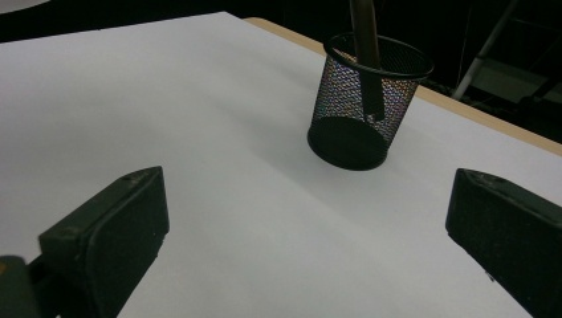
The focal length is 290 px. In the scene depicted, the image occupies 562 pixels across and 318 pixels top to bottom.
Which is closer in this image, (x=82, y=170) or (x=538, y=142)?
(x=82, y=170)

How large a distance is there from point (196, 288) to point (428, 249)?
0.547 ft

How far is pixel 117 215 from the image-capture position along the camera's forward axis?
0.061 metres

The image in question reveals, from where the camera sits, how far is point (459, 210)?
0.080 meters

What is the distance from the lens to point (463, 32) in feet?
4.975

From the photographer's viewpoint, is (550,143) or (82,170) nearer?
(82,170)

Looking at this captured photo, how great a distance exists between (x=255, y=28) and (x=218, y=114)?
29.2 cm

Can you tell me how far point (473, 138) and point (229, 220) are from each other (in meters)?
0.303

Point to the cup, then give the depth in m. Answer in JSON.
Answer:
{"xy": [361, 107], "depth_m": 0.229}

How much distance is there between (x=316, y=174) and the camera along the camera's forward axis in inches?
10.28

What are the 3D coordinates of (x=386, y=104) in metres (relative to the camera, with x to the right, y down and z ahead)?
(0.084, -0.043, 0.227)

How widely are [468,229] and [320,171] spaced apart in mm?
188

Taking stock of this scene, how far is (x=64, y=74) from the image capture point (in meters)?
0.332

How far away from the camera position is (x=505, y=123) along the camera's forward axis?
41.3cm

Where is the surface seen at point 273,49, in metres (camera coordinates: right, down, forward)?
(-0.011, -0.177, 0.467)

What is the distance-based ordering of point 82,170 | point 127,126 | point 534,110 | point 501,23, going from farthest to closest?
point 501,23, point 534,110, point 127,126, point 82,170

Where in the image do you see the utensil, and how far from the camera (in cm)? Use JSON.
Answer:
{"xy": [367, 45], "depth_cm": 23.3}

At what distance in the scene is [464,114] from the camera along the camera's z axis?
0.414m

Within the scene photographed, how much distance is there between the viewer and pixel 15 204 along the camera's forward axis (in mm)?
200
